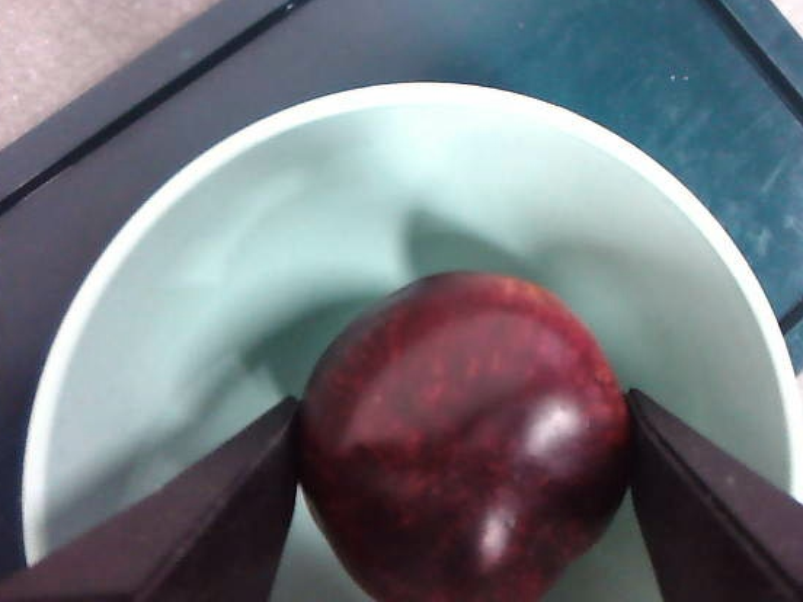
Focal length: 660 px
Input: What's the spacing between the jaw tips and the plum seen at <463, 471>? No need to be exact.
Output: 3 centimeters.
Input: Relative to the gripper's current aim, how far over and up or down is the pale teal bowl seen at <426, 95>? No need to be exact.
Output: 1 centimeter to the left and 6 centimeters up.
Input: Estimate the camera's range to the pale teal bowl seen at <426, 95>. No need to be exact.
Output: 11 centimeters.
